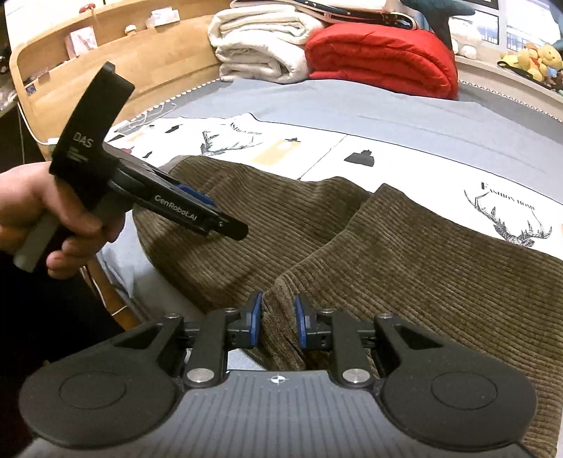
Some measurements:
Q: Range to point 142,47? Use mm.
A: 827mm
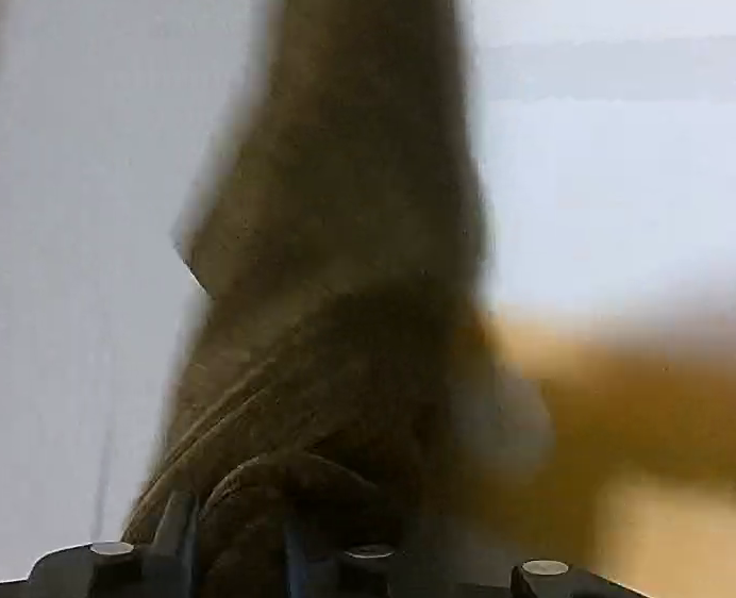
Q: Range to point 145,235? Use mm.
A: 366mm
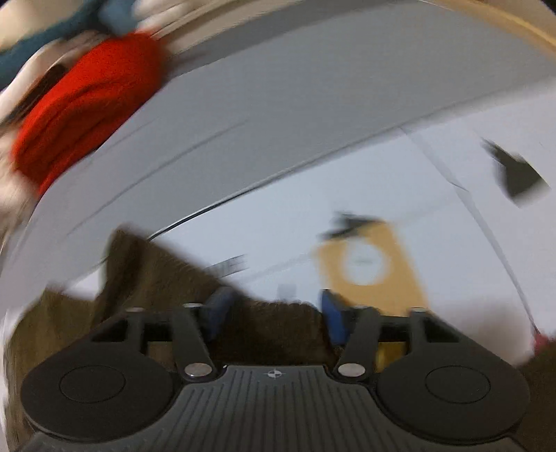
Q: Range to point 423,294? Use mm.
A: 137mm
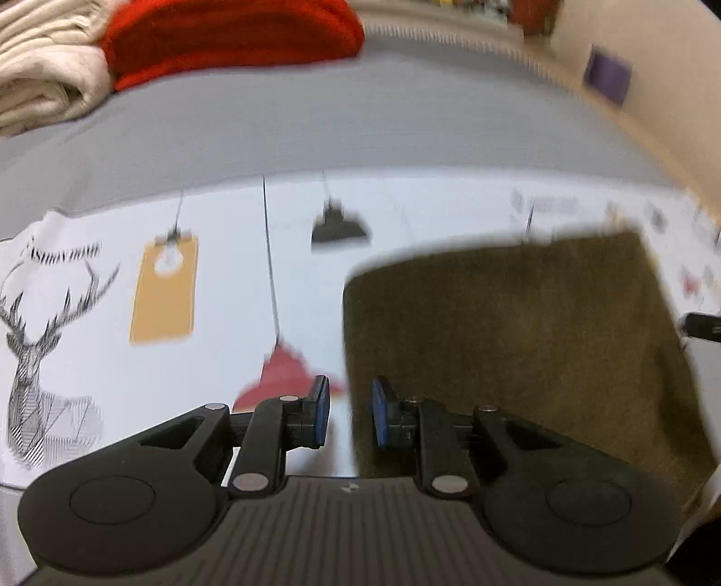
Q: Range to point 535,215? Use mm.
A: 278mm
